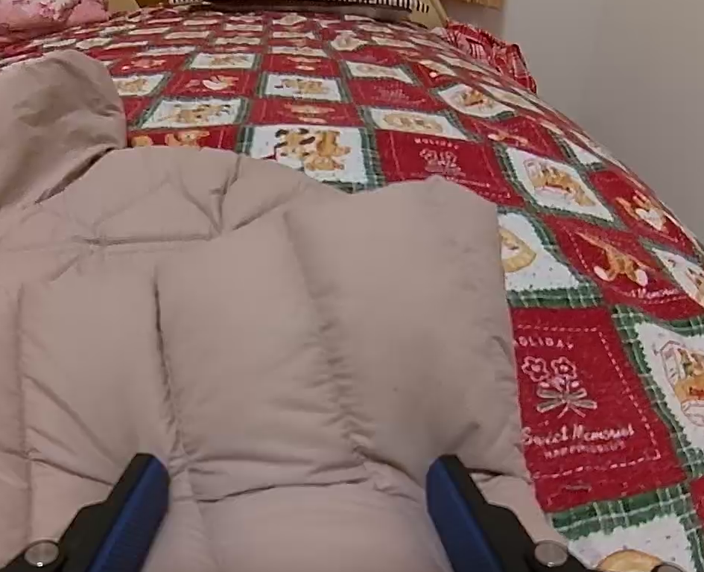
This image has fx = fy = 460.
[request] I wonder if the puffy panel at pixel <325, 301> is further away from the camera than the red patchwork quilt at pixel <638, 360>. True or false?
[reply] false
[request] If I'm looking through this camera, how far away is the spot at <189, 312> (inches)?
[reply] 4.6 in
[request] I'd like to know which is nearer the camera: the jacket at pixel <5, 360> or the spot at <643, 220>.
[reply] the jacket at pixel <5, 360>
[request] How long would a straight line from the puffy panel at pixel <325, 301> to the jacket at pixel <5, 360> be (inches)?
[reply] 3.6 in
[request] How far into the scene is the spot at <591, 384>, counting from the camera (inches)?
[reply] 6.6 in
[request] Which one's nearer, the spot at <81, 7> or the spot at <260, 341>?
[reply] the spot at <260, 341>
